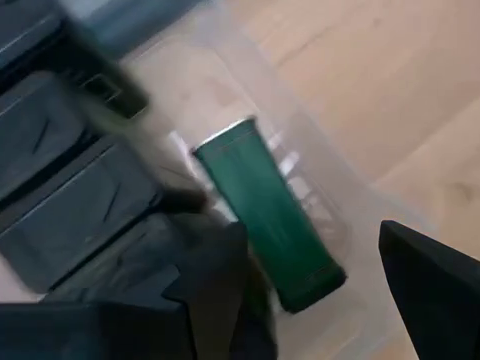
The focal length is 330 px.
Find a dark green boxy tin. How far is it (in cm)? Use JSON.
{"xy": [307, 275], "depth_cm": 13.6}
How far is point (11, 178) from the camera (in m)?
0.11
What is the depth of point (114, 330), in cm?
3.9
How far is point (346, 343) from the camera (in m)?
0.19
